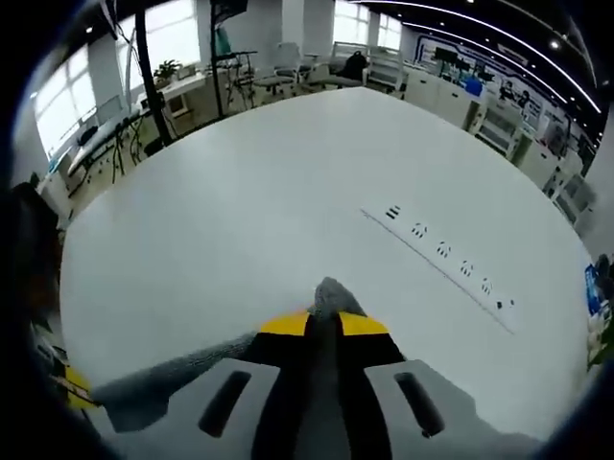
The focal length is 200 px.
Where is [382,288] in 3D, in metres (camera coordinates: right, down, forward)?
(0.066, 0.066, 0.193)

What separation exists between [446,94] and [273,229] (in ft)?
8.018

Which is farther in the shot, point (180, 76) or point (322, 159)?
point (180, 76)

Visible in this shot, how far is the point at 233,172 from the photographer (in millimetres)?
303

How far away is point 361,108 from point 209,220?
514mm

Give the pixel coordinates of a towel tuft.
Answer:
[331, 292]

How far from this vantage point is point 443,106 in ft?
5.464

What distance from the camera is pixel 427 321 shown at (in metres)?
0.168

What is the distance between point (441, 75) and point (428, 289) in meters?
6.069

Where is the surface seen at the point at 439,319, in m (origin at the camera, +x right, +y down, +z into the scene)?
(0.129, 0.101, 0.168)

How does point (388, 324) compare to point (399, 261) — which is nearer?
point (388, 324)

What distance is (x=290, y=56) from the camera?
2.312 m

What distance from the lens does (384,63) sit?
181.7 centimetres

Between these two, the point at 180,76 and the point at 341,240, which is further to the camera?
the point at 180,76

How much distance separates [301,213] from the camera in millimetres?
252

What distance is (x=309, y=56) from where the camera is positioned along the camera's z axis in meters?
2.543

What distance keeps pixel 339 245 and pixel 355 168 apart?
0.154 m

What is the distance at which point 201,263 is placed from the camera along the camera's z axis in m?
0.201
